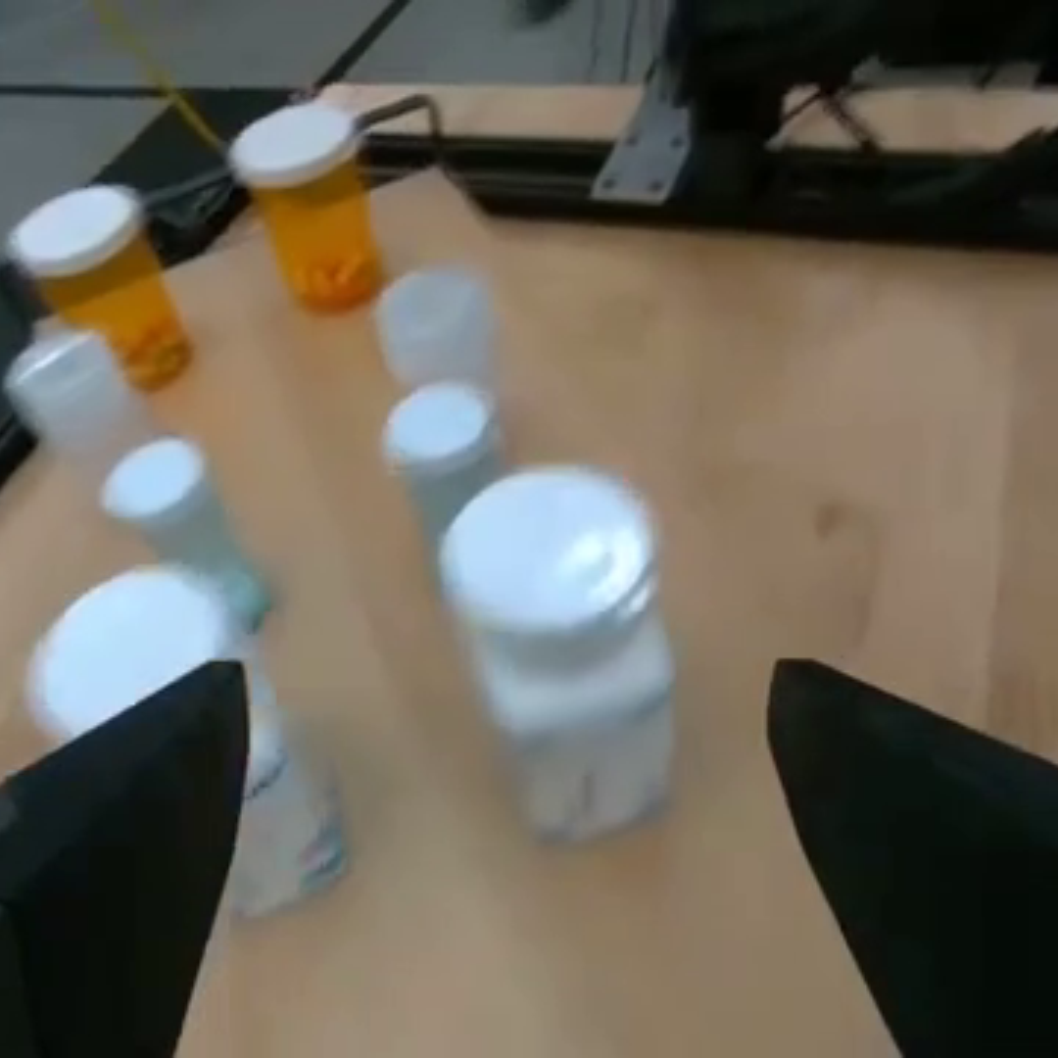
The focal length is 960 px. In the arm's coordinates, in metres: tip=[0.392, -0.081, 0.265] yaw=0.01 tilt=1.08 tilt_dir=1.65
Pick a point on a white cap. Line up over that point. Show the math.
White cap: pixel (289, 148)
Where the gripper would land: (560, 1021)
Gap right in the image ≈ -0.067 m
Gap up in the image ≈ 0.271 m
Image right, in the arm's axes = (cos(yaw), sin(yaw)) = (cos(0.01), sin(0.01)) = (1.000, 0.010)
Image up, in the arm's axes = (-sin(yaw), cos(yaw)) = (-0.010, 1.000)
Move = gap right × image right + gap up × image up = -0.067 × (1.000, 0.010) + 0.271 × (-0.010, 1.000) = (-0.070, 0.270) m
Target = tip + move = (0.392, -0.081) + (-0.070, 0.270) = (0.322, 0.189) m
Length of the move = √((-0.070)² + 0.270²) = 0.279 m
Lined up already (within 0.02 m)? 0.279 ≥ 0.02, so no
